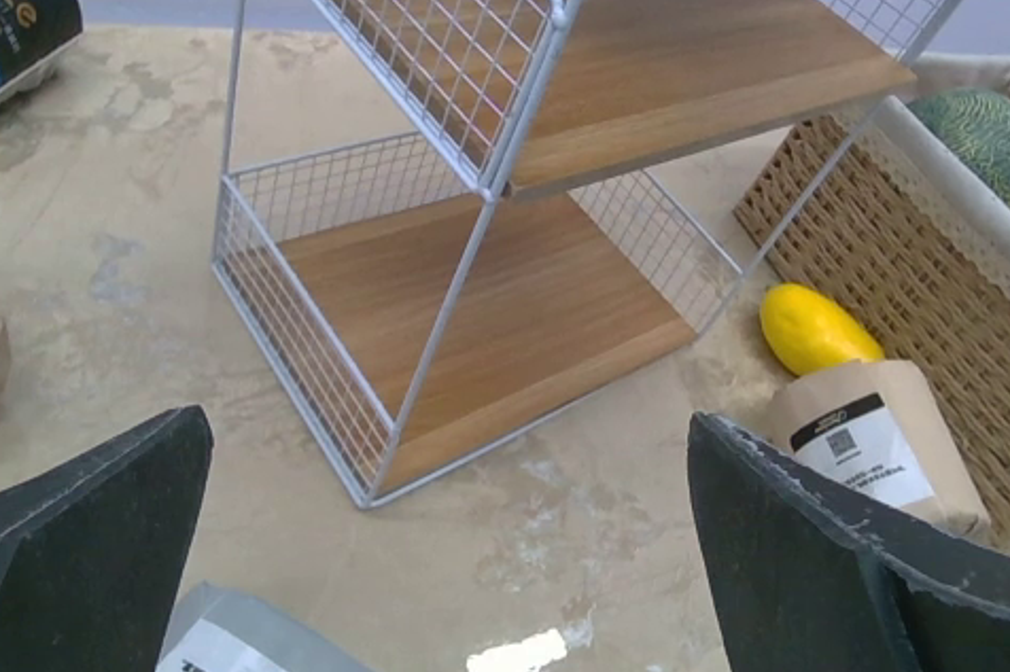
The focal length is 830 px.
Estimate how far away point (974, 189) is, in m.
0.555
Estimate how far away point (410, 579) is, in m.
0.443
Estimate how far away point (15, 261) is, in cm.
49.4
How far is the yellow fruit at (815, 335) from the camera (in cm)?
61.7
